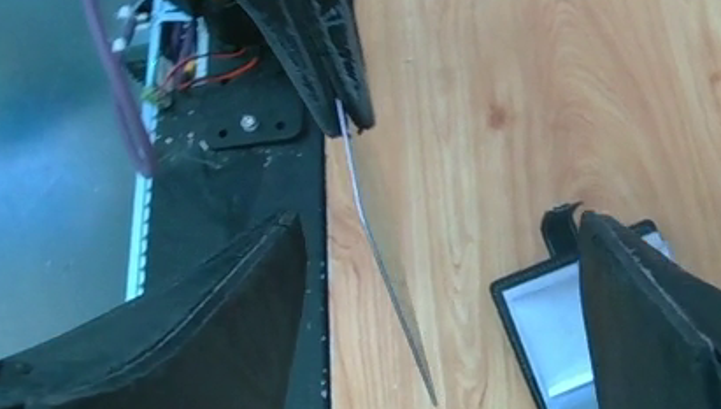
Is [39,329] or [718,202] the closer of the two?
[718,202]

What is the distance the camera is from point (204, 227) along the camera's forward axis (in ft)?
1.647

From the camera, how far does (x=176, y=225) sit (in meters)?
0.507

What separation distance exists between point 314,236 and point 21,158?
0.227m

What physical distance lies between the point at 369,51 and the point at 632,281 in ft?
1.432

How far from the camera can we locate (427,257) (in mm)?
465

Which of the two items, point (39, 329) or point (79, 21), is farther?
point (79, 21)

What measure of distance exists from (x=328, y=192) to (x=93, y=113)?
0.188 m

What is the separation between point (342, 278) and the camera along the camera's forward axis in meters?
0.474

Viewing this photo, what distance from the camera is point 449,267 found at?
0.460 m

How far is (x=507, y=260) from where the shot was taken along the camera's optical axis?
0.452 m

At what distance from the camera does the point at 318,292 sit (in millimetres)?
475

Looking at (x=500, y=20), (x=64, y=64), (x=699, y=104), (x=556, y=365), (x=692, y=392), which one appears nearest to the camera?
(x=692, y=392)

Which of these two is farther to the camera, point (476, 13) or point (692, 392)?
point (476, 13)

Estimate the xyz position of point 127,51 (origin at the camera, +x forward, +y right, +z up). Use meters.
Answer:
(0.562, -0.169, 0.112)

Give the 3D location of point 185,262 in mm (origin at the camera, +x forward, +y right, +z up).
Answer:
(496, -109, -35)

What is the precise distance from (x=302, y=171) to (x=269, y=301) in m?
0.384

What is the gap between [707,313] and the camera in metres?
0.089

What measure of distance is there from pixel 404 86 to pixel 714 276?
22.9cm

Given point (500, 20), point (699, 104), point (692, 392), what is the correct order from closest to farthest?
1. point (692, 392)
2. point (699, 104)
3. point (500, 20)

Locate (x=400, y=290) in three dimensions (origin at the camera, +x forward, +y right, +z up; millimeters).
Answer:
(462, 26, -51)

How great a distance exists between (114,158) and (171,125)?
0.045 metres

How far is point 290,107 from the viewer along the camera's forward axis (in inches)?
20.11
